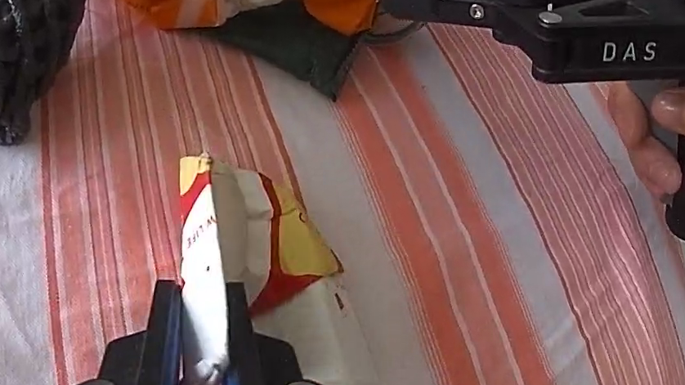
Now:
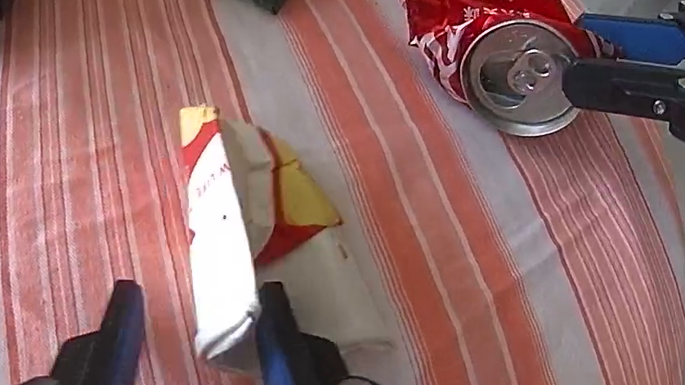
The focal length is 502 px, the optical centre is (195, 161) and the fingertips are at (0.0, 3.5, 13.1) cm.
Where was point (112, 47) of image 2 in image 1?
[163, 141]
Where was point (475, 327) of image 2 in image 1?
out of view
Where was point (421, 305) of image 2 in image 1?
out of view
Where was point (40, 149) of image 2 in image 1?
[94, 265]
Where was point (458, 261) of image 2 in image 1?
[501, 366]
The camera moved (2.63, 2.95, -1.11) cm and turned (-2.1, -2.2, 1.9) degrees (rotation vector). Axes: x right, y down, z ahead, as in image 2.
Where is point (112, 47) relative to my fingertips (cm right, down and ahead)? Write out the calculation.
Match in image 1: (163, 141)
Lens distortion: small
With the camera's turn undone = (163, 141) rotated by (2.1, 2.2, -1.9) degrees = (181, 123)
Disparity in y = 123 − 47 = 76 px
Pixels from centre = 123 − 161 = -38 px
Depth = (focal length × move down − pixels from centre × move ahead) / disparity = (502 × 2.95 − (-38) × (-1.11)) / 76 = (1480.9 − 42.18) / 76 = 1438.72 / 76 = 18.9 cm
Right of the camera = (x − centre x) × depth / focal length = (112 − 195) × 18.9 / 502 = -3.1 cm
Down from the camera = (y − centre y) × depth / focal length = (47 − 161) × 18.9 / 502 = -4.3 cm
From the fingertips = (right, down, depth) − fingertips = (-3.1, -4.3, 18.9) − (0.0, 3.5, 13.1) = (-3.1, -7.8, 5.8) cm
Between the fingers? no
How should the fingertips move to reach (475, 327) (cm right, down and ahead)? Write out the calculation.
Match in image 1: out of view, so can't triangulate
Estimated depth ≈ 13.7 cm
Right of the camera ≈ 9.0 cm
Down from the camera ≈ 5.3 cm
From the fingertips = (right, down, depth) − fingertips = (9.0, 5.3, 13.7) − (0.0, 3.5, 13.1) = (9.0, 1.8, 0.6) cm
Between the fingers? no
